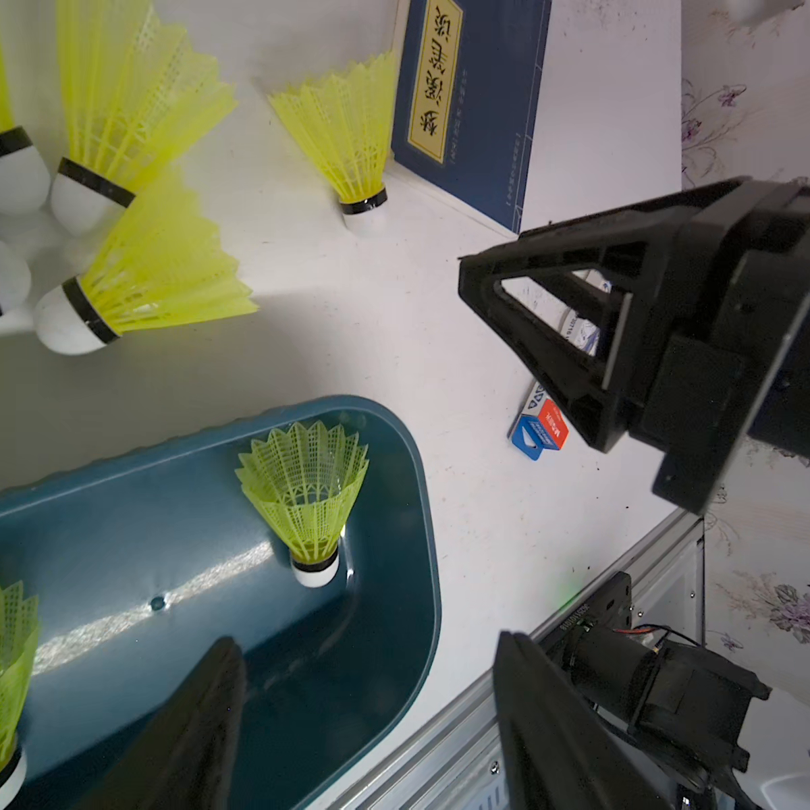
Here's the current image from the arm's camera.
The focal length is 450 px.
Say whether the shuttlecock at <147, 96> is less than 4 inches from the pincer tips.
no
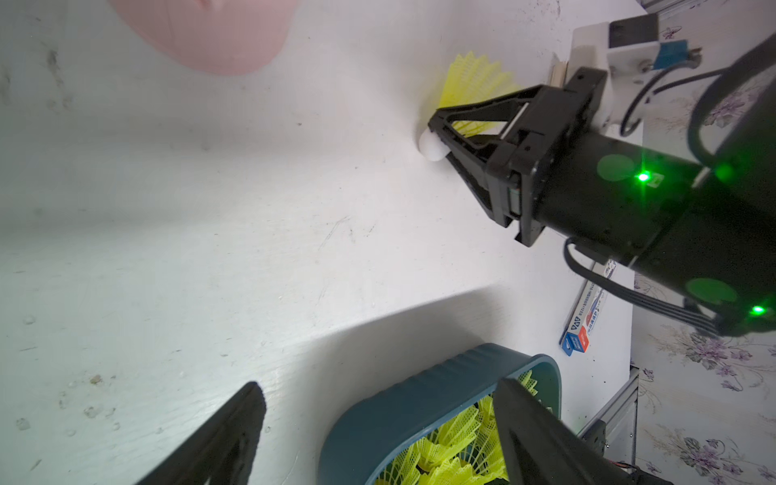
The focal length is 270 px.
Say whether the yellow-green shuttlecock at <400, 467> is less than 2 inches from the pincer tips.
no
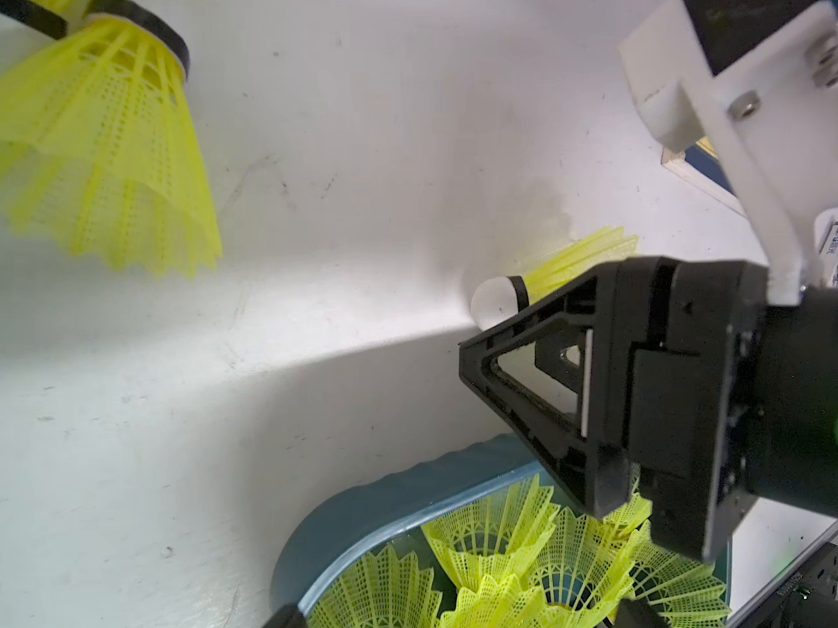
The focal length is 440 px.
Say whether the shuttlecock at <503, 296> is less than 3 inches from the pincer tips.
no
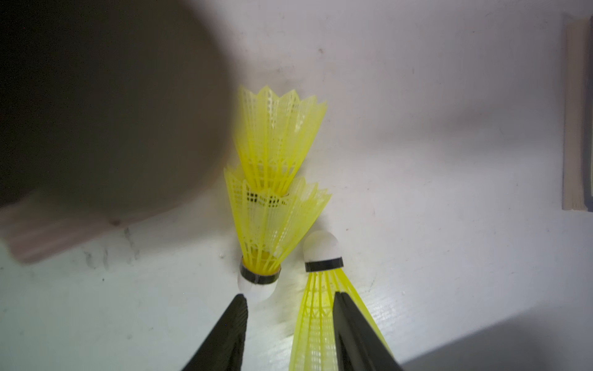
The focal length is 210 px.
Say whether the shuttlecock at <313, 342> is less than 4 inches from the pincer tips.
yes
